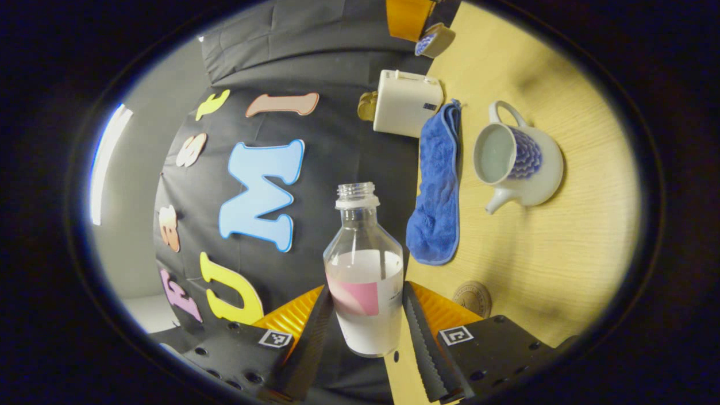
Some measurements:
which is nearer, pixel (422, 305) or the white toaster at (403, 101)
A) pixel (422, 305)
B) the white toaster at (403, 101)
A

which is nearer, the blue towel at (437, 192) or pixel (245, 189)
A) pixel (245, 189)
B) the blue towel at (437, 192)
B

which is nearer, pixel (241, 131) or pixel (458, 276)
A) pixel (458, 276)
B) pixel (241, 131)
A

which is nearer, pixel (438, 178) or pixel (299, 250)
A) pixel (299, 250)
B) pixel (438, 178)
B

